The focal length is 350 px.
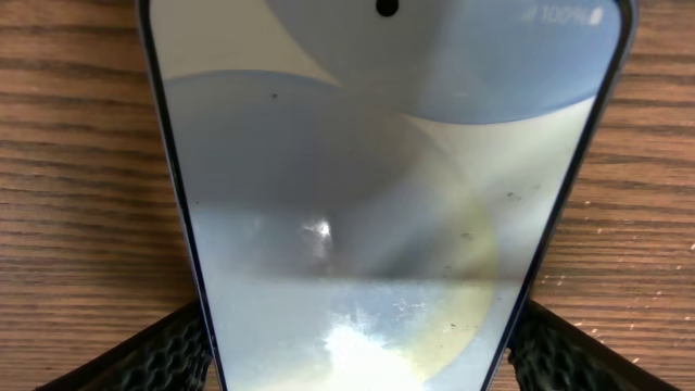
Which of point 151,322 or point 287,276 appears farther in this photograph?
point 151,322

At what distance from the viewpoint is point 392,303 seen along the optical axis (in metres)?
0.081

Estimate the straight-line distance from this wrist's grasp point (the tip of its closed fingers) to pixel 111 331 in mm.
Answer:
67

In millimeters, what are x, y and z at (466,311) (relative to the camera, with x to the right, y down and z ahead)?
(28, 27, 83)

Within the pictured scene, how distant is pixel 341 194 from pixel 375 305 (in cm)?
3.0

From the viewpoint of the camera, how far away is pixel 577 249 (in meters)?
0.085

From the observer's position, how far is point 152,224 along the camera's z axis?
0.266ft

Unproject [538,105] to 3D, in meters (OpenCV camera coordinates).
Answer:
(0.032, -0.015, 0.059)

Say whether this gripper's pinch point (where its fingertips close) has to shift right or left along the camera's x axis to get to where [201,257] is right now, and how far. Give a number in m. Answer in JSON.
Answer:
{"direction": "left", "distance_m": 0.030}

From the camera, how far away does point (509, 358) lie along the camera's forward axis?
0.345 ft

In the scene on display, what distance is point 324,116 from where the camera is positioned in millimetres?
60

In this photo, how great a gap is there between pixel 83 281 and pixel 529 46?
11.2 centimetres

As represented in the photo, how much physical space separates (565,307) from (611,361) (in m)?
0.032

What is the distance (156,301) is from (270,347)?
0.033m

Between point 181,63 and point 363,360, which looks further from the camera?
point 363,360

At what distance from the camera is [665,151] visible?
0.237 ft

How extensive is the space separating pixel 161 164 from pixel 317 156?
35 millimetres

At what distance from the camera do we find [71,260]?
86mm

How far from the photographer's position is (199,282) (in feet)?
0.256

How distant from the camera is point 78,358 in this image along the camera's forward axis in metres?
0.105

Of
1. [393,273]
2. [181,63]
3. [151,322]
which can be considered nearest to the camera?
[181,63]

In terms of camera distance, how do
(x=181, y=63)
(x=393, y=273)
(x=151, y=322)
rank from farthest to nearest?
(x=151, y=322) → (x=393, y=273) → (x=181, y=63)

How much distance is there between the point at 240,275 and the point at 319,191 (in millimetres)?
27

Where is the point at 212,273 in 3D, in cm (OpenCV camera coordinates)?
(-3.0, 1.7, 7.7)

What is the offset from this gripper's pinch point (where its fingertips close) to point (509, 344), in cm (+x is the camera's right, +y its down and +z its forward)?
(4.6, 0.7, 0.2)
